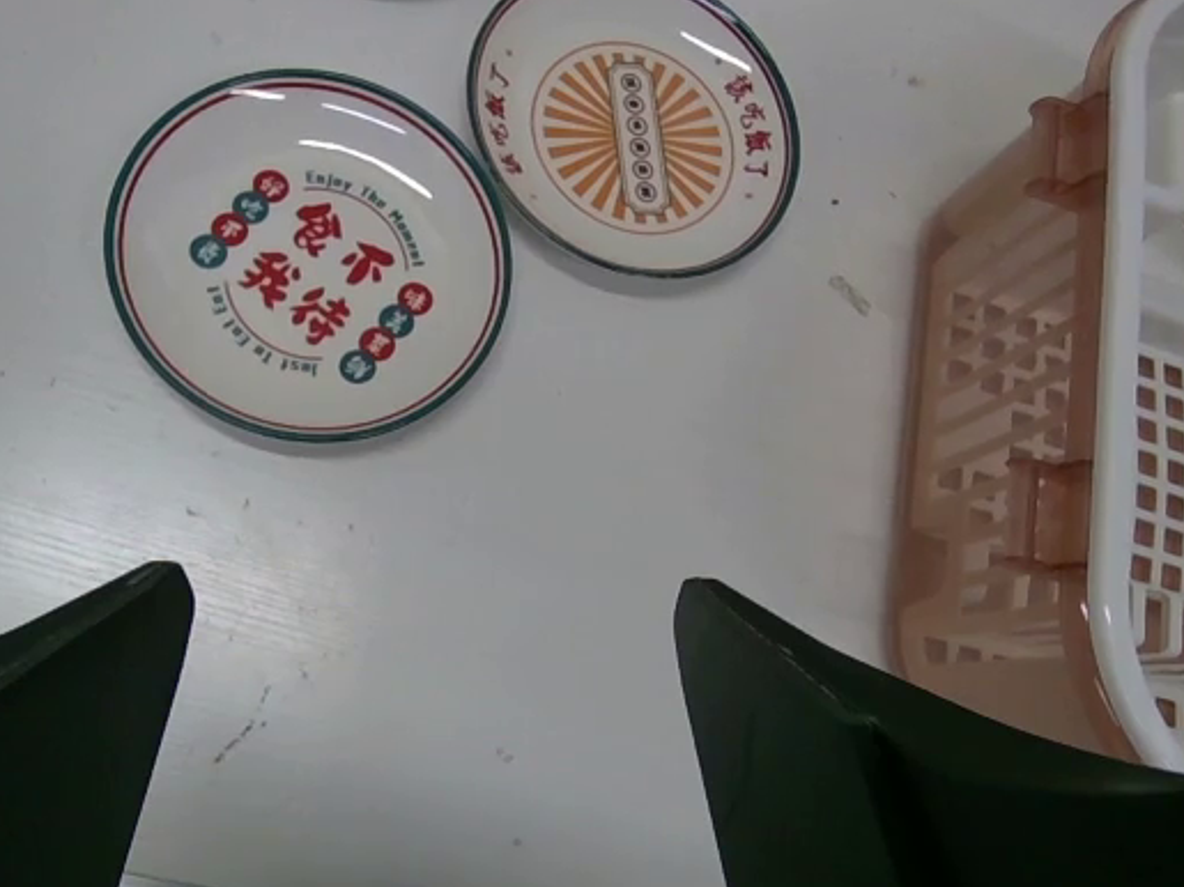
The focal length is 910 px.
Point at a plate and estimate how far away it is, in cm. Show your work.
Position in the image: (309, 247)
Opposite edges: (106, 256), (509, 256)
Size in pixels = 509 − 106 = 403 px
Actual size ≈ 19.8 cm
Distance from the camera = focal length × actual size / size in pixels = 910 × 19.8 / 403 = 44.7 cm
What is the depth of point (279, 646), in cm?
42.3
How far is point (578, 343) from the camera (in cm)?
48.8
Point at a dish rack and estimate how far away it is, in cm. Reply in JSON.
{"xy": [1049, 511], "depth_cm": 35.5}
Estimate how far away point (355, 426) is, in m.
0.441
